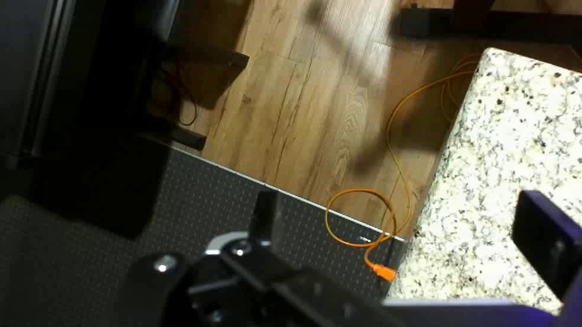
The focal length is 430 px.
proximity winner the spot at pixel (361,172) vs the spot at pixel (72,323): the spot at pixel (361,172)
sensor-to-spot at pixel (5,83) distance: 2.9 ft
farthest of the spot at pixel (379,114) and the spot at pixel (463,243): the spot at pixel (379,114)
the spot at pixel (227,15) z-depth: 5.1 ft
